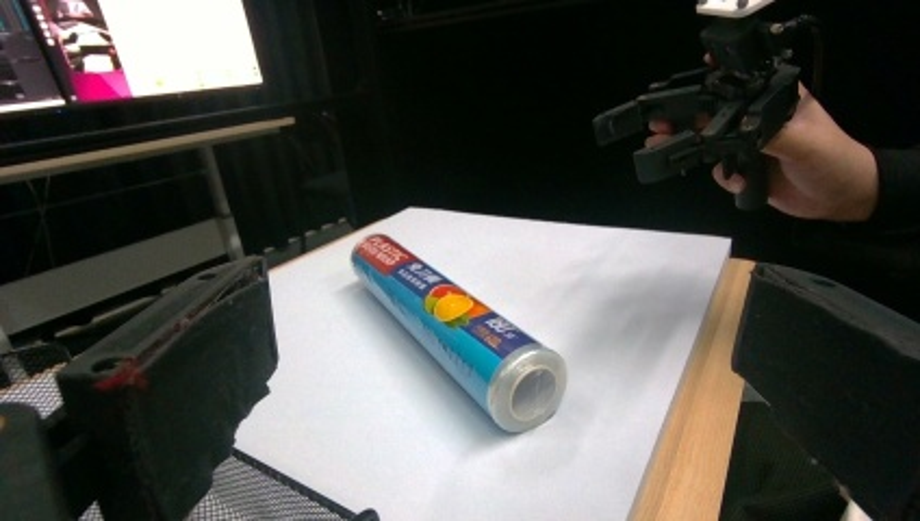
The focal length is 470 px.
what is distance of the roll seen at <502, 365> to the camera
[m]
Approx. 0.297 m
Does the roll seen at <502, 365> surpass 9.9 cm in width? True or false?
False
